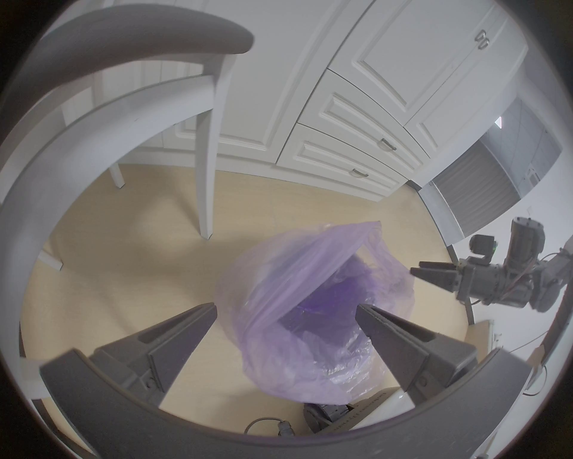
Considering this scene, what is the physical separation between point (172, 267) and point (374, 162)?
0.86 metres

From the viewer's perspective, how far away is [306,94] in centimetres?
34.4

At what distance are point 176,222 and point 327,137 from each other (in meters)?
0.56

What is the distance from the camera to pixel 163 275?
317 millimetres

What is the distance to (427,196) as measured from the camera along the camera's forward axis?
1941 millimetres

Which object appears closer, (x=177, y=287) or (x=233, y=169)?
(x=177, y=287)

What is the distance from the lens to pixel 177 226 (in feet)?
1.28

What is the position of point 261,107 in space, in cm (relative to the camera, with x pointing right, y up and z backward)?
(-7.0, 34.6, -36.2)

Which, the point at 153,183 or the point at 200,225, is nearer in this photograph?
the point at 200,225

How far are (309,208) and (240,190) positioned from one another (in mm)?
292

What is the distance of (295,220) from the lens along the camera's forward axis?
1.914 ft

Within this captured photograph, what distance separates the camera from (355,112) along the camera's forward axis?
1.324 ft

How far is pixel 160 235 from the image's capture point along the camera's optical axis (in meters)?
0.36

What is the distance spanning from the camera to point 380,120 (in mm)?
427

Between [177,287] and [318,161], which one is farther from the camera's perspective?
[318,161]

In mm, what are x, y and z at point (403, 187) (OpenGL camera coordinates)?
(1459, 530, -1599)

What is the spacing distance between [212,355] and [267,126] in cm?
63.7

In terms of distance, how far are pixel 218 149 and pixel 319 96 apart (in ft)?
1.16

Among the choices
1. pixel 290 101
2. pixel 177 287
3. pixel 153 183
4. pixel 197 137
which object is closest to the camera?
pixel 197 137

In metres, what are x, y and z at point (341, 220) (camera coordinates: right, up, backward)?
(0.260, 0.048, -0.706)

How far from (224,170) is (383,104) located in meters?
0.62

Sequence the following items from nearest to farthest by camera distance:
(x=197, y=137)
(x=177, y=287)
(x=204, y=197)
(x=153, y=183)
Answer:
(x=197, y=137)
(x=204, y=197)
(x=177, y=287)
(x=153, y=183)

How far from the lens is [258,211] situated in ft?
1.75
